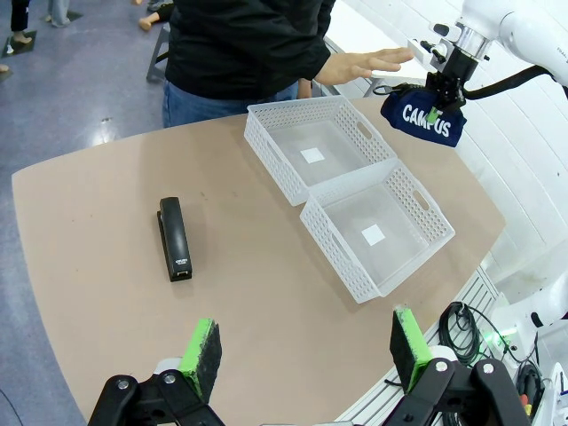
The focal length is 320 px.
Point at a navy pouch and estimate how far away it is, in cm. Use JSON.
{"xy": [406, 108], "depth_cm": 54.7}
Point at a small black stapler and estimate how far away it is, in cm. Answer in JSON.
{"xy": [170, 221], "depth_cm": 42.7}
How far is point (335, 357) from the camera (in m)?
0.48
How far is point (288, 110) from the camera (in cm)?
66.1
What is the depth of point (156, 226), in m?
0.47
